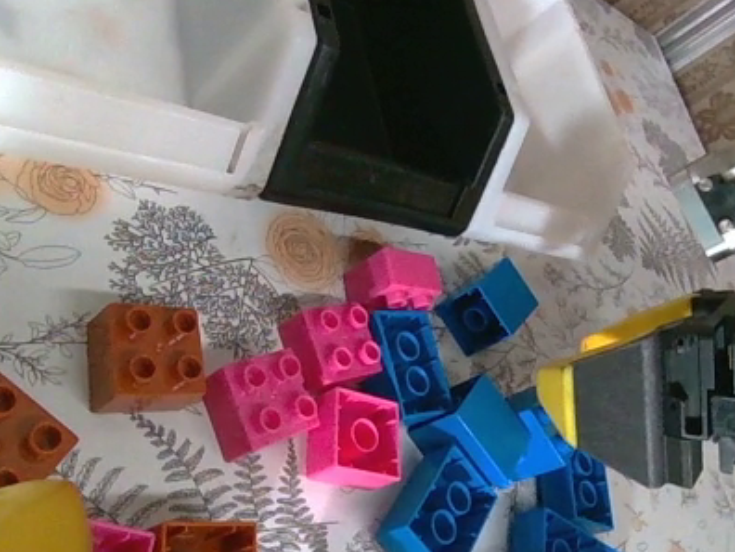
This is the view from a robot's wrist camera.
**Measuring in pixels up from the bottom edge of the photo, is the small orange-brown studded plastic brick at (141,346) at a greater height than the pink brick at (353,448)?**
yes

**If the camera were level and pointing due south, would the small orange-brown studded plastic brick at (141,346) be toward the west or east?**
east

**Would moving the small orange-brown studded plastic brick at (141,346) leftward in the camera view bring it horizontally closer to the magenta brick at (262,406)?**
no

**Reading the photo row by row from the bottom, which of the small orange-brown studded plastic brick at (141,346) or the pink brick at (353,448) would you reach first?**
the pink brick

